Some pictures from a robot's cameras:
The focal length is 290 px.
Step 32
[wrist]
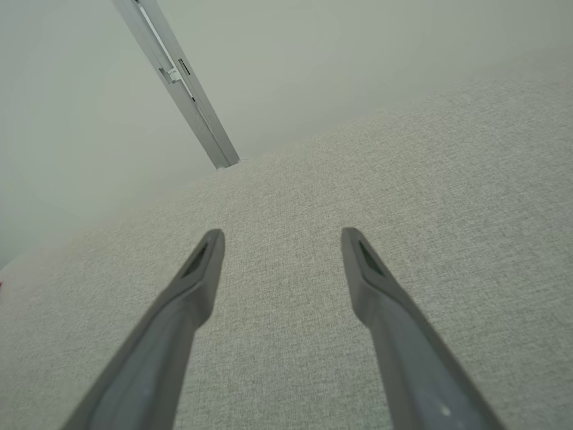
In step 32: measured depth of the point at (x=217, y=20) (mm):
576
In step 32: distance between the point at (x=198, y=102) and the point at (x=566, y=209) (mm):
672
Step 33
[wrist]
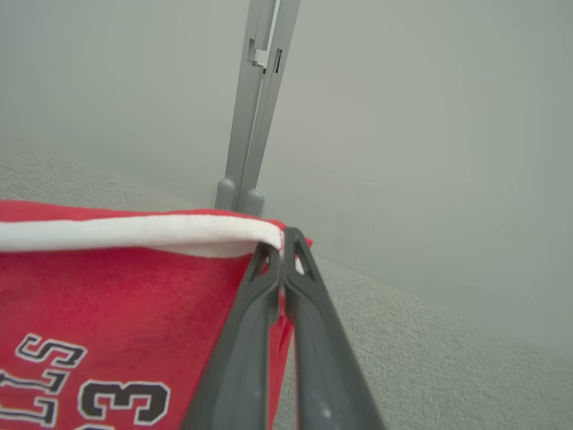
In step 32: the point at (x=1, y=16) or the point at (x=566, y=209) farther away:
point at (x=1, y=16)
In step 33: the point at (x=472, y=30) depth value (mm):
388
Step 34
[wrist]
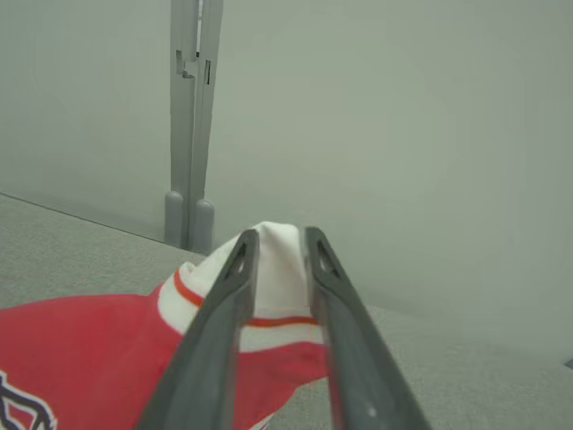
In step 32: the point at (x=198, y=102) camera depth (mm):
677
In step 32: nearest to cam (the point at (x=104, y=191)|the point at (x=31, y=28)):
point at (x=31, y=28)
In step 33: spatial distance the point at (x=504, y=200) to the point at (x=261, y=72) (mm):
447
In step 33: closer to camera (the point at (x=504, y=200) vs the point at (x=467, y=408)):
point at (x=467, y=408)
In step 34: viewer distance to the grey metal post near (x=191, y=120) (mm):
511
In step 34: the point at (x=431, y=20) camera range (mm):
384
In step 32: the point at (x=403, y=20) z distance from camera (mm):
586
